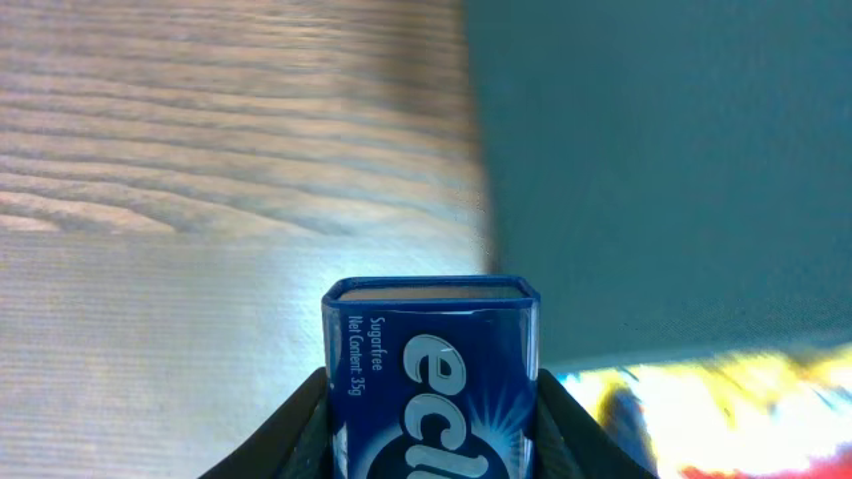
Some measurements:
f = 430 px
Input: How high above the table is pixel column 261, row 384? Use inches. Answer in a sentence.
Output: Relative to the table, the height of pixel column 261, row 384 is 0.0 inches.
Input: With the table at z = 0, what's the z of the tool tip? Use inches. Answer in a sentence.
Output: To bring its tips level with the table, the hand must descend 5.5 inches.
